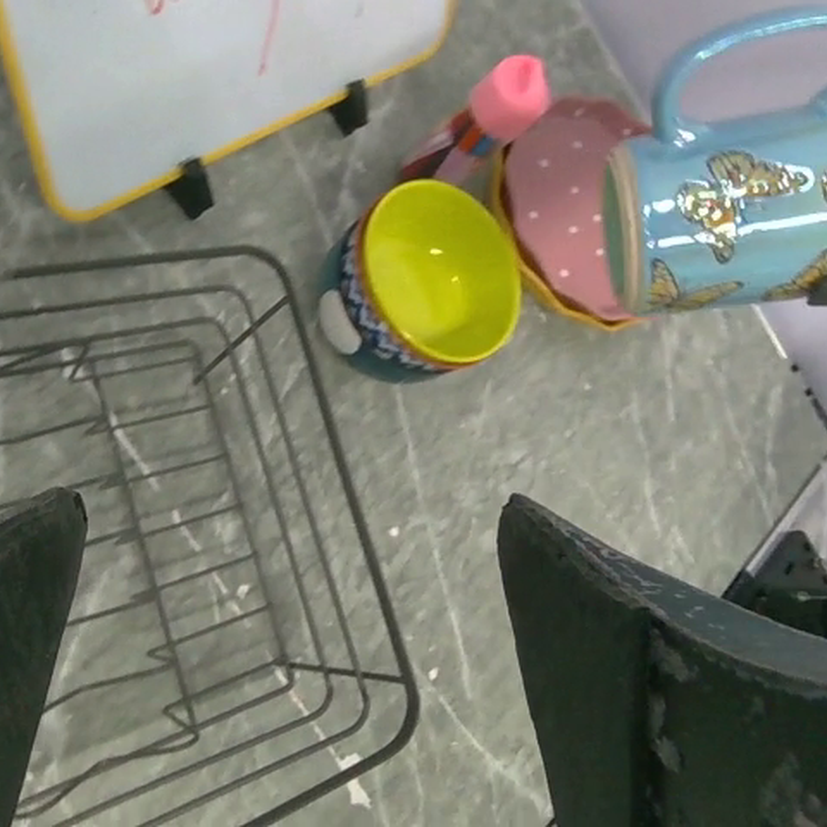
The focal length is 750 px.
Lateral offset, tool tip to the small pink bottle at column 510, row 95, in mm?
My estimate is 121 millimetres right.
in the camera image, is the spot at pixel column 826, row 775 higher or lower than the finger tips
In the camera image, the spot at pixel column 826, row 775 appears lower than the finger tips.
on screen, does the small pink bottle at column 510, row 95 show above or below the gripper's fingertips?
The small pink bottle at column 510, row 95 appears above the gripper's fingertips in the frame.
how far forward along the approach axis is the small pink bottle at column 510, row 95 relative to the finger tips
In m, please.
0.36 metres.
